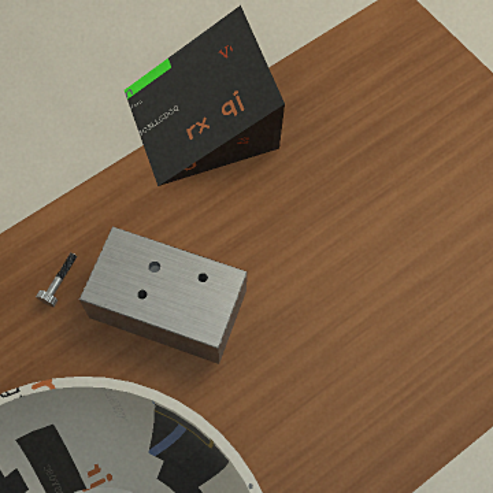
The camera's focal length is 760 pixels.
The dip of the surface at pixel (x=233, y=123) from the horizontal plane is 32 deg.
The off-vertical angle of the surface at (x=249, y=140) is 0 deg.
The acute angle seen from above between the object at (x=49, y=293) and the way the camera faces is 22 deg.
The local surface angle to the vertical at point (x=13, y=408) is 6 deg.
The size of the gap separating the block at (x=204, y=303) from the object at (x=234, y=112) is 4.6cm.
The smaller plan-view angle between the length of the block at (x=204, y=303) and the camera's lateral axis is 19 deg.
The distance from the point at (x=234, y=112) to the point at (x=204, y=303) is 11.9cm.
